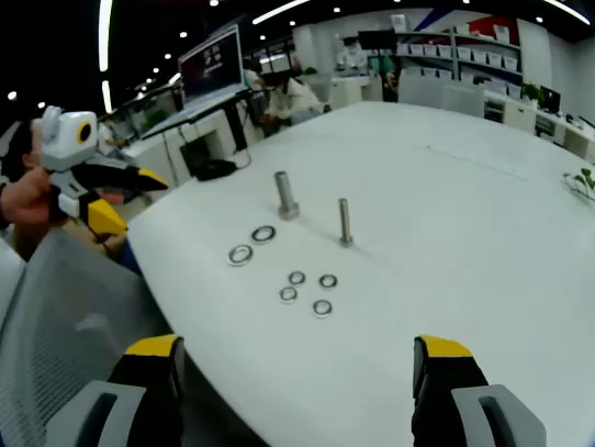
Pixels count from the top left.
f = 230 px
1. Is the surface at (208, 140) less than 300 cm from the camera?
yes
2. From this vantage point, how far off is the surface at (474, 343), in centimetres?
It's roughly 13.9 cm from the lens.
3. Depth of the surface at (370, 67) from the viewer, in centimetres?
325.2 cm.
4. Let me know the depth of the surface at (461, 274). In centimetres, please.
The surface at (461, 274) sits about 20.0 cm away.
